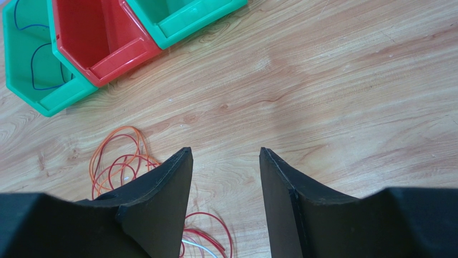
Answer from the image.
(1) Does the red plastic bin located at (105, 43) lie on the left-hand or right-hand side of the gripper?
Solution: left
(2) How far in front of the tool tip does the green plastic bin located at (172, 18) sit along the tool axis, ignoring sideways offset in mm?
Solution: 187 millimeters
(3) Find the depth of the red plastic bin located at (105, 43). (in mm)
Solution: 365 millimeters
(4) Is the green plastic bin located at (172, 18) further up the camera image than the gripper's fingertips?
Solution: yes
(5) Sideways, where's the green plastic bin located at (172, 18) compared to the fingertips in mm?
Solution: left 62 millimeters
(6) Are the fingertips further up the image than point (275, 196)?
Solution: yes
